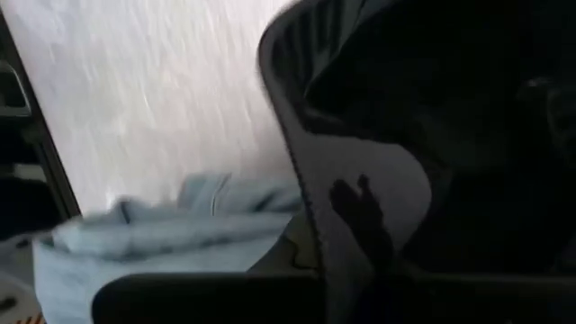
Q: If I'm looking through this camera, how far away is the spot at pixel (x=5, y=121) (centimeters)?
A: 23.9 centimeters
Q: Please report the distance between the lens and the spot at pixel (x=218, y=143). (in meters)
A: 0.245 meters
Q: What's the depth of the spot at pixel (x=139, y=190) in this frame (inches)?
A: 10.2 inches
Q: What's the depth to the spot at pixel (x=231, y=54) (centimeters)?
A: 23.7 centimeters
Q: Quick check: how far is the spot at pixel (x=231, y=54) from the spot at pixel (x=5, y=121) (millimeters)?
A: 195 millimeters
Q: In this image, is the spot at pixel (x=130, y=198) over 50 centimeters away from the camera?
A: nope
